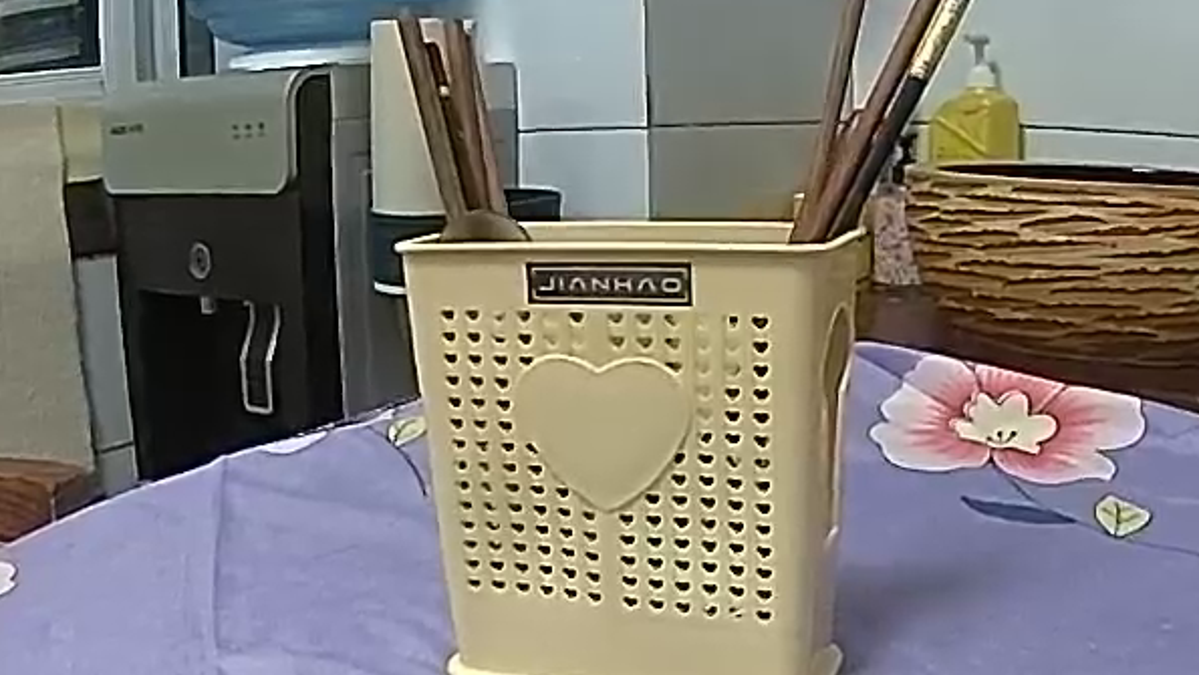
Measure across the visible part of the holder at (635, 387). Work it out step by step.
Actual span ≈ 13.4 cm
Opposite edges: (433, 449), (837, 476)
Span in pixels = √((837 − 433)² + (476 − 449)²) = 405 px
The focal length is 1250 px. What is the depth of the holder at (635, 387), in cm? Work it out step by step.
Depth = focal length × actual span / span in pixels = 1250 × 13.4 / 405 = 41.4 cm
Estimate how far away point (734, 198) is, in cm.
124.4
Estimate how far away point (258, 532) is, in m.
0.58
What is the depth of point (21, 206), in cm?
109.0
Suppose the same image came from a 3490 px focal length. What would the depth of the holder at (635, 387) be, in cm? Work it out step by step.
Depth = focal length × actual span / span in pixels = 3490 × 13.4 / 405 = 115.5 cm
